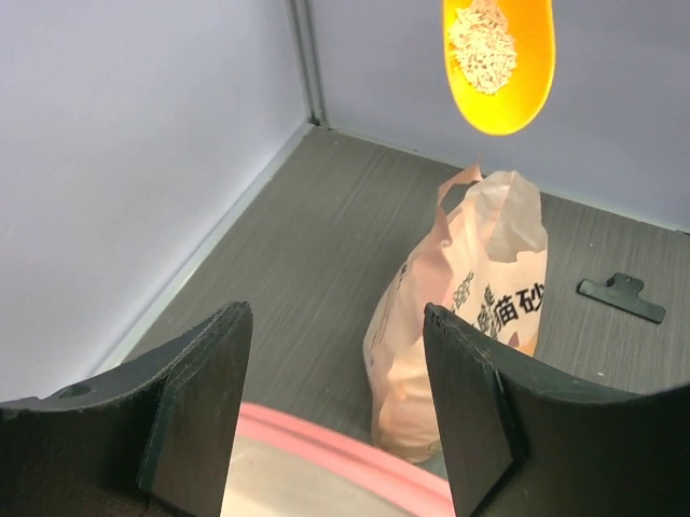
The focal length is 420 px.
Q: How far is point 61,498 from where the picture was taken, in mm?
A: Around 55 millimetres.
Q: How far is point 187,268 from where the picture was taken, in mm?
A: Around 639 millimetres.
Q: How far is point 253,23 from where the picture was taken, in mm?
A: Around 611 millimetres.
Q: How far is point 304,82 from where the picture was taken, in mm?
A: Around 769 millimetres.
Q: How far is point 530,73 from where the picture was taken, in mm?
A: Around 229 millimetres.
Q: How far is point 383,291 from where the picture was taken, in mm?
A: Around 588 millimetres.
